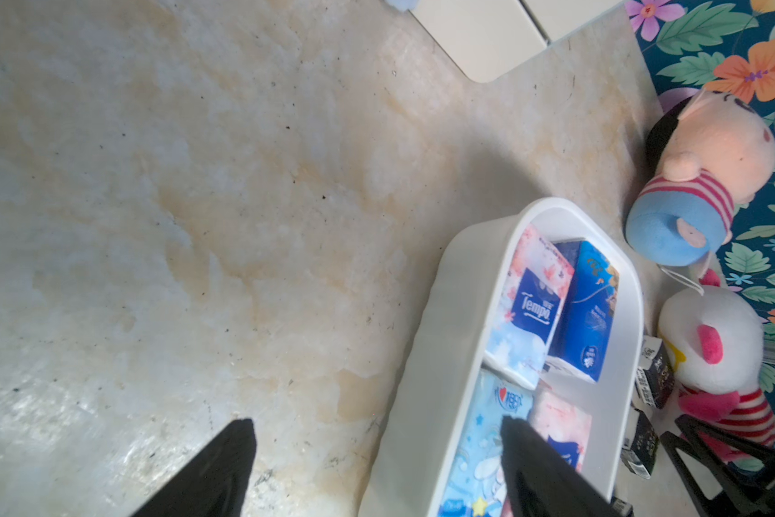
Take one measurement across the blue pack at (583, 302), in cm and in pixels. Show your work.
Physical span ≈ 7.9 cm
Opposite edges: (578, 376), (588, 242)
Span in pixels = sqrt((588 - 578)^2 + (376 - 242)^2) = 134 px
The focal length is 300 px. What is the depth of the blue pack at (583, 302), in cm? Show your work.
Depth = focal length * physical span / span in pixels = 300 * 7.9 / 134 = 17.7 cm
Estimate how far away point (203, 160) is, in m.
0.14
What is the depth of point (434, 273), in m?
0.21
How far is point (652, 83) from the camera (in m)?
0.37
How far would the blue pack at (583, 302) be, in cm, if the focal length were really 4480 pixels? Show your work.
Depth = focal length * physical span / span in pixels = 4480 * 7.9 / 134 = 264.1 cm
